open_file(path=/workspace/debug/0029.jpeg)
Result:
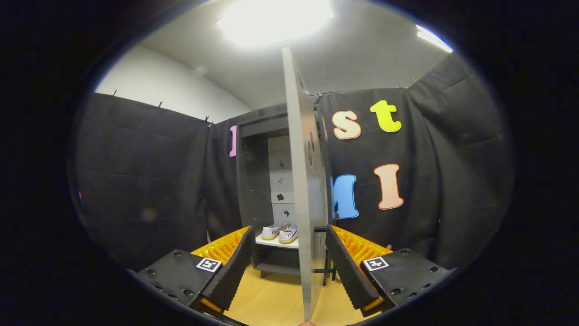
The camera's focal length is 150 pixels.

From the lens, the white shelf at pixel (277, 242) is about 0.560 meters away.
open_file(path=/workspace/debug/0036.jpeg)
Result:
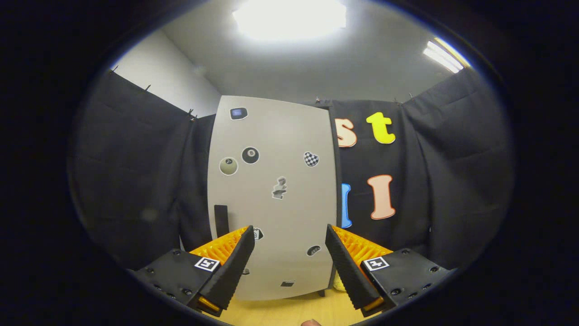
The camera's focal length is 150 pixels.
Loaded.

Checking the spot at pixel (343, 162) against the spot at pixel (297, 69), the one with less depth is the spot at pixel (343, 162).
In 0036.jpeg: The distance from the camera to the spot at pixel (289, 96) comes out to 2.371 meters.
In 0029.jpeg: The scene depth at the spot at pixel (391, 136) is 0.760 meters.
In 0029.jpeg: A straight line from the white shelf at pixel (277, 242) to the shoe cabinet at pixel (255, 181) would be 0.351 meters long.
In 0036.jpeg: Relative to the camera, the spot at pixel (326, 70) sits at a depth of 1.648 meters.
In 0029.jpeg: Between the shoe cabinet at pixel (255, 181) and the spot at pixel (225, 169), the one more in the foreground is the shoe cabinet at pixel (255, 181).
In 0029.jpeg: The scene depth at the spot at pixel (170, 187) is 0.846 meters.
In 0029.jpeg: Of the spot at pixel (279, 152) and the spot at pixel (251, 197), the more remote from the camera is the spot at pixel (279, 152).
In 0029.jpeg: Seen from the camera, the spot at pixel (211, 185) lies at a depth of 1.102 meters.
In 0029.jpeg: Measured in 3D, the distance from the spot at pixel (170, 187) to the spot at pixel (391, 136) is 1.611 meters.
